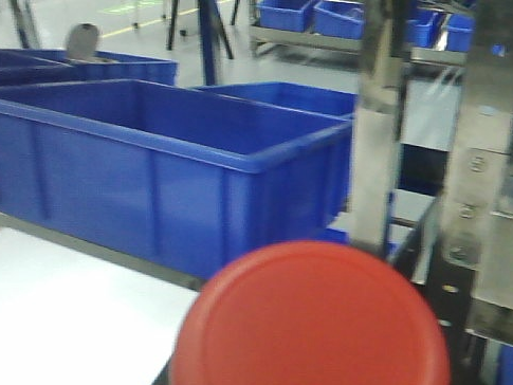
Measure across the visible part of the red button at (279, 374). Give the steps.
Physical size ≈ 4.1 cm
Endpoints: (170, 374), (449, 374)
Apparent size = 449 − 170 = 279 px
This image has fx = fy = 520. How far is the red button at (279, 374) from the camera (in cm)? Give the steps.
Depth = focal length × physical size / apparent size = 520 × 4.1 / 279 = 7.6 cm
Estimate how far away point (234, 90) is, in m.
1.12
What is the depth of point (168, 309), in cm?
54.1
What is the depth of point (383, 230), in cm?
52.5
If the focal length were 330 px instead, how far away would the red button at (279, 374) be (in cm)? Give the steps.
Depth = focal length × physical size / apparent size = 330 × 4.1 / 279 = 4.8 cm
